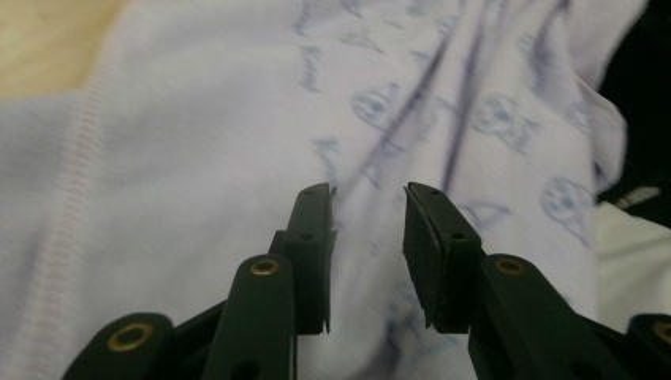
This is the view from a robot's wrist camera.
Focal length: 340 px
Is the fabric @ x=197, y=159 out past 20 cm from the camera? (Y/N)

N

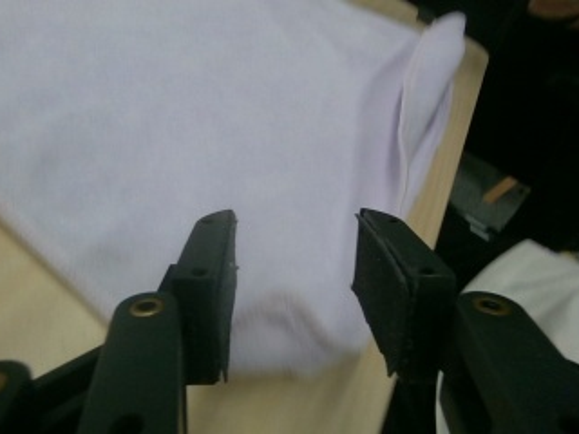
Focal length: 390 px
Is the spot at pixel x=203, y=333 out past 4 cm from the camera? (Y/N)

Y

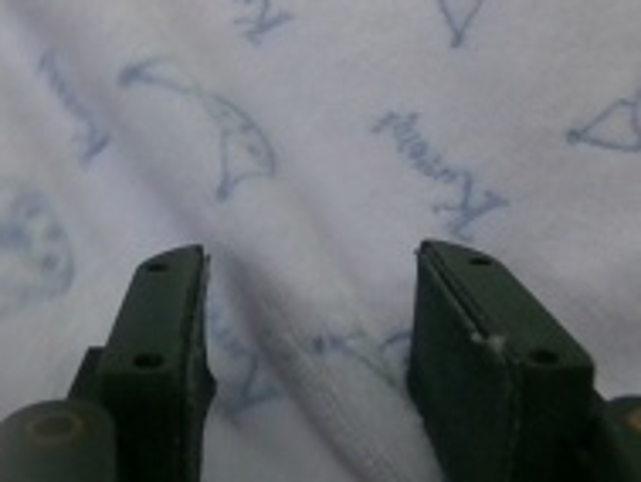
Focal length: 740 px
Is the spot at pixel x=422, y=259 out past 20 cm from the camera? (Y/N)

N

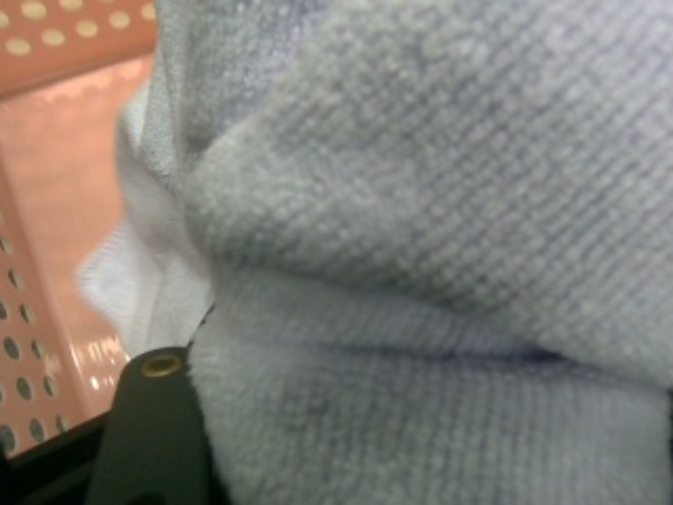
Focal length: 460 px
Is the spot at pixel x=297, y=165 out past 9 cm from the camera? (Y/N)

N

